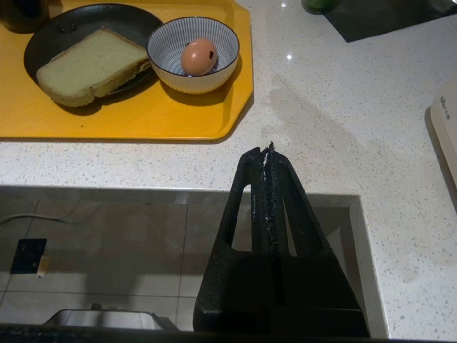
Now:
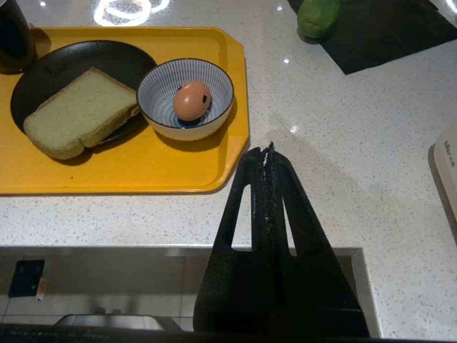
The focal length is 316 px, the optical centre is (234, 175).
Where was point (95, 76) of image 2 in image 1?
[106, 35]
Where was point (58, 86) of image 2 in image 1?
[69, 44]
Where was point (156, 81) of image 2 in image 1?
[165, 38]
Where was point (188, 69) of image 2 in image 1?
[196, 28]
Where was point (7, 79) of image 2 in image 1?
[19, 37]
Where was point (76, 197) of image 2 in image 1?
[86, 143]
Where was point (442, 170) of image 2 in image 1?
[438, 127]
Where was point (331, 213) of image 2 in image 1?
[331, 163]
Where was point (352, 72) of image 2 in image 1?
[353, 40]
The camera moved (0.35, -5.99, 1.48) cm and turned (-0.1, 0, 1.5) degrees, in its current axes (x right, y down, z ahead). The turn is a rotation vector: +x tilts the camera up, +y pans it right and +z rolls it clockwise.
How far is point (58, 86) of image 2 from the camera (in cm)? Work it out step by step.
In image 1: (69, 44)
Lens distortion: small
With the camera's turn undone = (69, 44) rotated by (0.1, 0, -1.5) degrees = (65, 48)
Disparity in y = 48 − 86 = -38 px
Pixels from centre = 48 − 175 = -127 px
Depth = (focal length × move down − pixels from centre × move ahead) ÷ disparity = (316 × (-5.99) − (-127) × 1.48) ÷ (-38) = (-1892.84 − (-187.96)) ÷ (-38) = -1704.88 ÷ (-38) = 44.9 cm
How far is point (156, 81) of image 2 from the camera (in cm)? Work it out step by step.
In image 1: (165, 38)
Lens distortion: small
With the camera's turn undone = (165, 38) rotated by (0.1, 0, -1.5) degrees = (161, 39)
Disparity in y = 39 − 81 = -42 px
Pixels from centre = 39 − 175 = -136 px
Depth = (focal length × move down − pixels from centre × move ahead) ÷ disparity = (316 × (-5.99) − (-136) × 1.48) ÷ (-42) = (-1892.84 − (-201.28)) ÷ (-42) = -1691.56 ÷ (-42) = 40.3 cm
